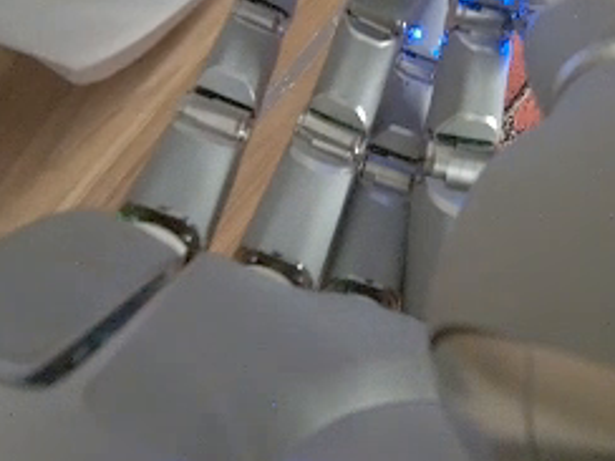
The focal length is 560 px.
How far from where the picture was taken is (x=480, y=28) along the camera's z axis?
118mm

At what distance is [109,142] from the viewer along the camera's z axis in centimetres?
21.5

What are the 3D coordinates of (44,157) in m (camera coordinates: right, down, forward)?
(-0.082, -0.023, 0.196)

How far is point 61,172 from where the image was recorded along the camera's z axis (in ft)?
0.682

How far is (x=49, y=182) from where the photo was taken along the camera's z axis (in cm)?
20.7

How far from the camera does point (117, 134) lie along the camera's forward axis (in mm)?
215

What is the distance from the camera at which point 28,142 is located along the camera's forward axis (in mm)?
186

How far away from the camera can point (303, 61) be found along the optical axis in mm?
292

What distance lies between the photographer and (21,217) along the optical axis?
8.26 inches

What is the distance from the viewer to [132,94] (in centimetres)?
20.7
